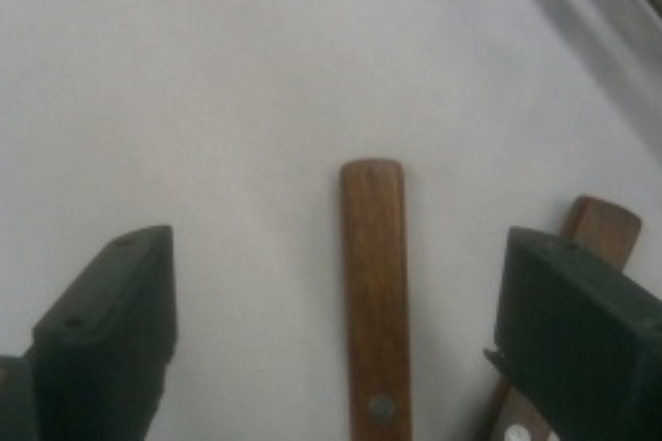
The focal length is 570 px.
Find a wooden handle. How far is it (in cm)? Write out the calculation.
Location: (374, 224)
Edges: (350, 351), (408, 349)
Span in the image = √((408 - 350)² + (351 - 349)²) = 58 px
True span ≈ 1.4 cm
Distance = focal length · true span / span in the image = 570 · 1.4 / 58 = 13.8 cm
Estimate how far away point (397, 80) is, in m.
0.161
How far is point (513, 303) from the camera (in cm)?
9.5
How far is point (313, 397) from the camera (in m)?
0.149
